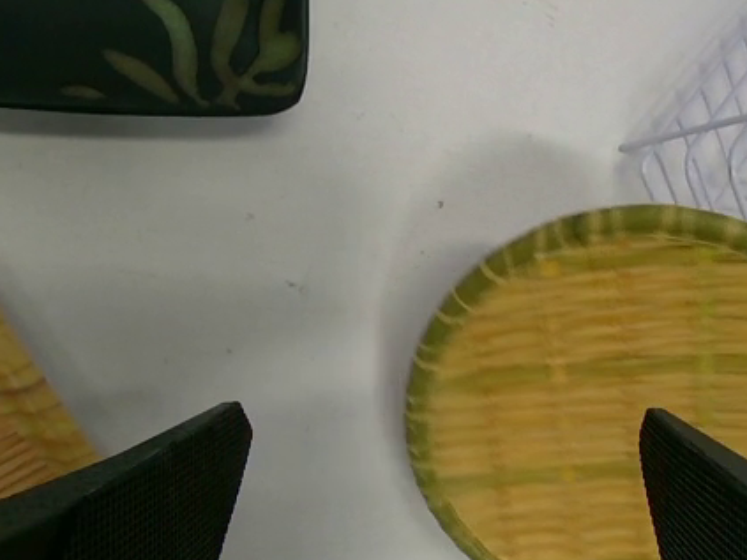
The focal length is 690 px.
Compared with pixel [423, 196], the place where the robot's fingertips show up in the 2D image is lower.
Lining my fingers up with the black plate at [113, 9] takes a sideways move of 0.095 metres to the left.
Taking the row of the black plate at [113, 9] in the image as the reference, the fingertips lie below it.
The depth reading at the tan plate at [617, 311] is 0.242 metres.
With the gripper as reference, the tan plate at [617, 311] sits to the right.
